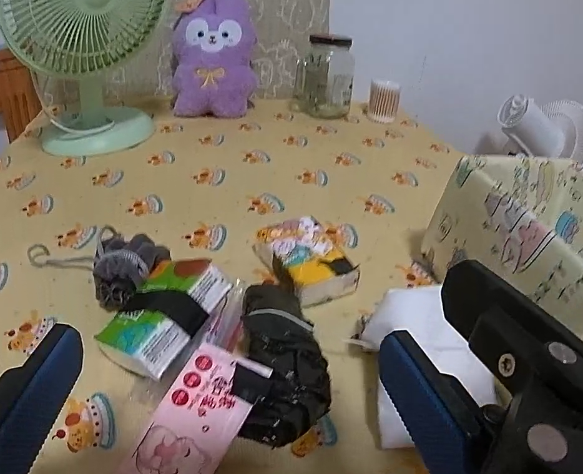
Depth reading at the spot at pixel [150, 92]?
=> 646 millimeters.
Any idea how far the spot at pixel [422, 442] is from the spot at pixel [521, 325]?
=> 37 millimeters.
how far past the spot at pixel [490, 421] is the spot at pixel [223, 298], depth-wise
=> 146 millimeters.
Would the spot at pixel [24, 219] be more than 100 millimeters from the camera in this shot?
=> Yes.
